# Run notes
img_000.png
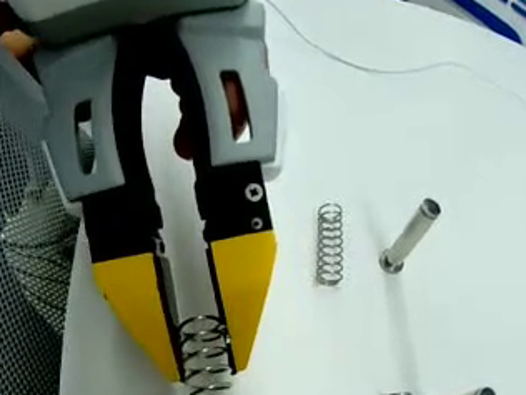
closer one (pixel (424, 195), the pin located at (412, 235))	The pin located at (412, 235).
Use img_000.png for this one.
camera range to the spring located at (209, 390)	15 cm.
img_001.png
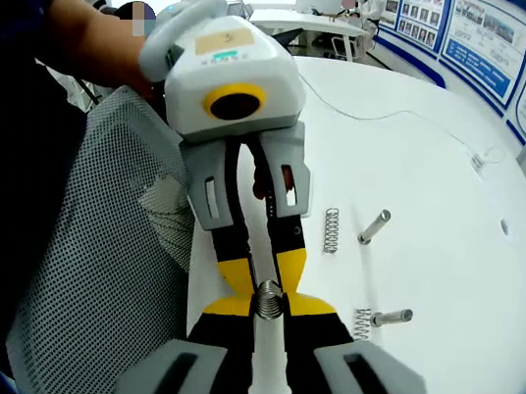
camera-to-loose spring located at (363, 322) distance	17 cm.
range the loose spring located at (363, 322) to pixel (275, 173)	17 cm.
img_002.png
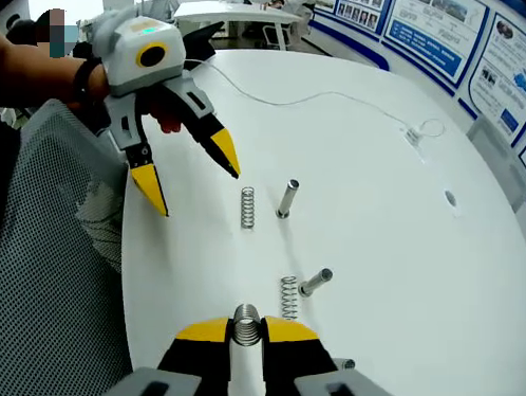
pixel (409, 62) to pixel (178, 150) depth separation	141 cm.
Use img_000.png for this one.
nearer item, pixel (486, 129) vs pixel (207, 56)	Pixel (207, 56).
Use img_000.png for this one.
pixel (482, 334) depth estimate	19 cm.
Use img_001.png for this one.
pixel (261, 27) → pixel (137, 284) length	209 cm.
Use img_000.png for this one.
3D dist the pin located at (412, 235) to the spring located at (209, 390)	13 cm.
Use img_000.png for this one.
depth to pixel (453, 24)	64 cm.
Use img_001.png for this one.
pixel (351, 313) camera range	17 cm.
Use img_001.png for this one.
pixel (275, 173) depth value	13 cm.
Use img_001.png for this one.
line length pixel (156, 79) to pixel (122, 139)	14 cm.
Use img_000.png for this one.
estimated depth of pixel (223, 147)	11 cm.
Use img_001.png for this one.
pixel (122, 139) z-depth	18 cm.
